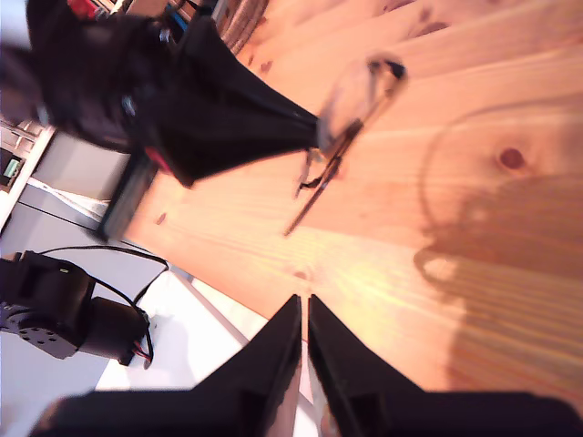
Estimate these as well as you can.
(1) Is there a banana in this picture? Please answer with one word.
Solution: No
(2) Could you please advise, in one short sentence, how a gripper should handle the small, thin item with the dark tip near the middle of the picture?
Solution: Grip it gently around its middle and lift it slowly.
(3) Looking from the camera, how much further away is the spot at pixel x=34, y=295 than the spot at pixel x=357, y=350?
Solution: 303 mm behind.
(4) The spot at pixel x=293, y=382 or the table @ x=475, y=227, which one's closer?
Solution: Looks like the spot at pixel x=293, y=382.
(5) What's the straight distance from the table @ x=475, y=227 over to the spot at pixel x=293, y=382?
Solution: Looks like 178 mm.
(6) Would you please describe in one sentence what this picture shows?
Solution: A black robot arm reaches over a knotty wooden surface towards a small, thin item, with dark gripper fingers at the bottom edge and other black equipment with cables on the left.
